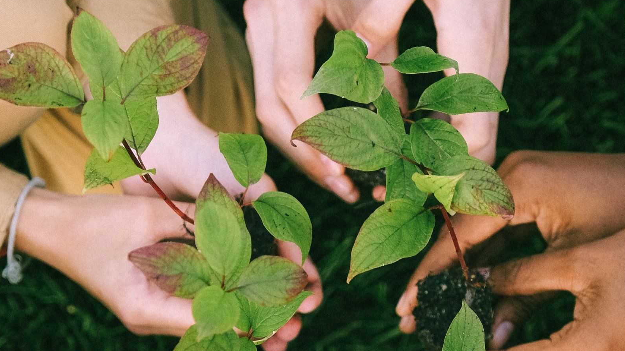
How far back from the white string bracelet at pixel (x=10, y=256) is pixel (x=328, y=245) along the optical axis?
Around 9.6 centimetres deeper.

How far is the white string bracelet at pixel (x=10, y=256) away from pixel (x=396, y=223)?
Roughly 24.9 centimetres in a straight line.

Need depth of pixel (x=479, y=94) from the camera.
Its depth is about 36.9 centimetres.

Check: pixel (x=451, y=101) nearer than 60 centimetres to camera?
Yep

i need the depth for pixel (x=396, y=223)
Around 36.9 centimetres.

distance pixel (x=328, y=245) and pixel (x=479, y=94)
About 25.1 centimetres, straight-line.

